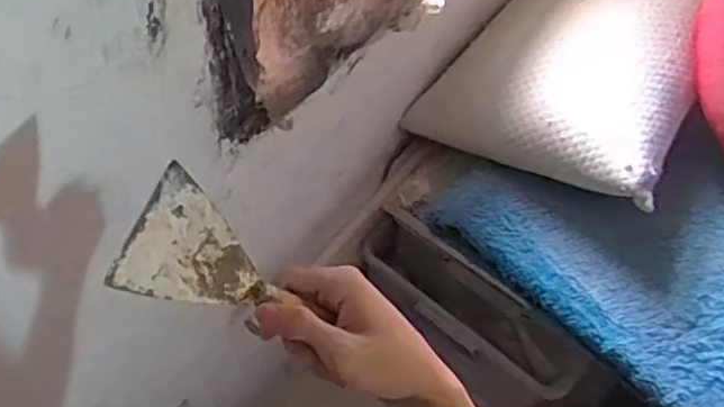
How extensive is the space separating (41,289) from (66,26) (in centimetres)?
26.3

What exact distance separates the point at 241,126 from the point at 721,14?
761 millimetres

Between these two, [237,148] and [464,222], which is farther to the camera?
[464,222]

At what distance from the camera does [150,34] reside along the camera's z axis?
54.0 cm

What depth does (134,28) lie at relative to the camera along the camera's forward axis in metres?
0.521

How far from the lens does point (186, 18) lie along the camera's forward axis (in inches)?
22.27

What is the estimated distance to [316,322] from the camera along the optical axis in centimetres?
44.5

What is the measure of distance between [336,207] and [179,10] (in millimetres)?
626

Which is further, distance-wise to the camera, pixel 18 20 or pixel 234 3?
pixel 234 3

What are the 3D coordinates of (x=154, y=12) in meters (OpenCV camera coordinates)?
(-0.163, -0.150, 0.532)

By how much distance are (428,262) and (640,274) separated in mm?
423

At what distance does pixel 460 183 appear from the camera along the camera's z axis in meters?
1.143

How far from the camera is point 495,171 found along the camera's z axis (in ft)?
3.773

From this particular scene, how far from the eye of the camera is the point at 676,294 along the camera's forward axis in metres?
1.069

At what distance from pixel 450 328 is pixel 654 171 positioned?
1.568ft

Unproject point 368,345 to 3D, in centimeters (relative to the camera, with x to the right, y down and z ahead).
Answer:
(0.2, 8.7, 44.6)

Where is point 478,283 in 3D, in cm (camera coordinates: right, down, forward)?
(19.6, 13.8, 128.9)

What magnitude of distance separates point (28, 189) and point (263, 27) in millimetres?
272

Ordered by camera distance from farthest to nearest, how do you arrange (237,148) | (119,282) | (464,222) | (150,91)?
1. (464,222)
2. (237,148)
3. (150,91)
4. (119,282)

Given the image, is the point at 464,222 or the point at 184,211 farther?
the point at 464,222

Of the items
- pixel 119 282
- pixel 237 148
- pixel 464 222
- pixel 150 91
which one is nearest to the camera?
pixel 119 282

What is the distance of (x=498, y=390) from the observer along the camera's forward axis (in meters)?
1.593

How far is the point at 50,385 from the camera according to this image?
722 millimetres
